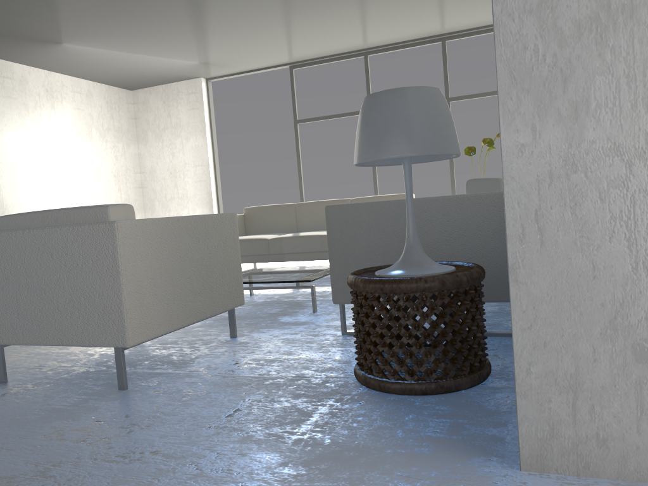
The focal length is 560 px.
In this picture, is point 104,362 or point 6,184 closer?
point 104,362

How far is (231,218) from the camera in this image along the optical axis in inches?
102

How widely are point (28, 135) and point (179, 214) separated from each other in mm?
2212

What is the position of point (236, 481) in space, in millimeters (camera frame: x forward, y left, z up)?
(1225, 191, -521)

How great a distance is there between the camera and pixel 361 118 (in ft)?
5.88

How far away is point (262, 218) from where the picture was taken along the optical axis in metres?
5.51

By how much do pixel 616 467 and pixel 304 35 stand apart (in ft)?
19.1

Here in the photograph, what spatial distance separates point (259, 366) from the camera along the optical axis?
2.14m

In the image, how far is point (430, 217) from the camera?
2297 mm

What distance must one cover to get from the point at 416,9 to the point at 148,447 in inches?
207

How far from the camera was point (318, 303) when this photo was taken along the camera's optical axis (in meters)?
3.46

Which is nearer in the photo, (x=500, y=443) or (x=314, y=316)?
(x=500, y=443)

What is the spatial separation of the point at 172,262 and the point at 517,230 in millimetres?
1423

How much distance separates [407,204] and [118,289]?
1023 mm

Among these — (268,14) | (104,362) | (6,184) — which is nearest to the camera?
(104,362)

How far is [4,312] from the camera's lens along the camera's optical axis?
83.9 inches

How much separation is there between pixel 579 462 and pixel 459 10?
552cm

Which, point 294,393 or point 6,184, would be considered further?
point 6,184

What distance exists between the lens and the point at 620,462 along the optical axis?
110 centimetres

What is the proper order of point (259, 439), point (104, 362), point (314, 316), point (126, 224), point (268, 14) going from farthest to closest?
point (268, 14)
point (314, 316)
point (104, 362)
point (126, 224)
point (259, 439)

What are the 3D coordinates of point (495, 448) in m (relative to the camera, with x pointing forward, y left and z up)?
(1.28, -0.39, -0.47)

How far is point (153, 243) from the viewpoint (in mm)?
2065

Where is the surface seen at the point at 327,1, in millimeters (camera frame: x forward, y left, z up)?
(5239, -32, 2254)
